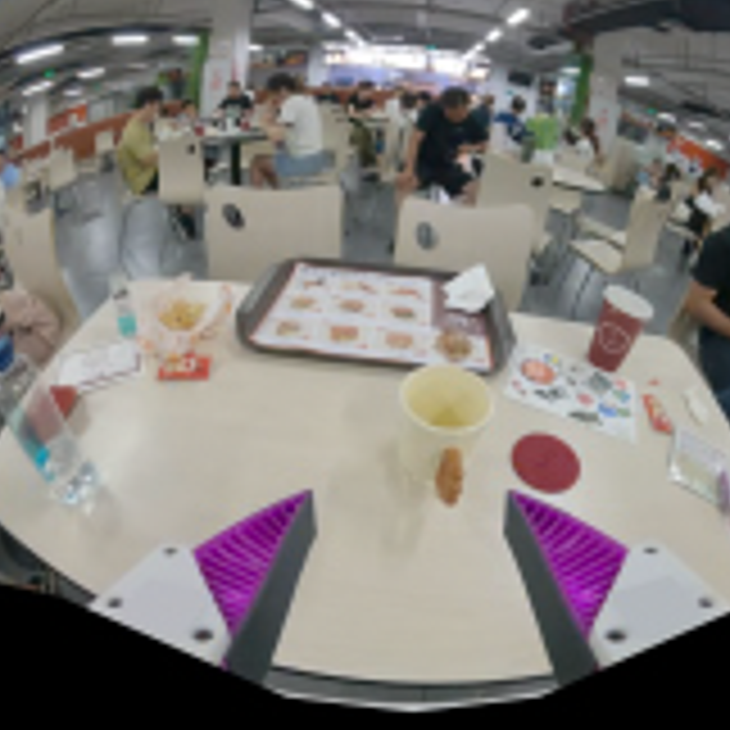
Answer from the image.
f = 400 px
Need depth of the cream table at (x=360, y=528) from the camera. In inches, please. -> 15 in from the camera.
Who's closer to the camera, the tray at (x=369, y=310) or the spot at (x=673, y=247)? -> The tray at (x=369, y=310) is nearer.
Can you tell if the pale yellow cup at (x=451, y=410) is closer to the camera than the brown-red cup at (x=618, y=328)? (yes/no) -> yes
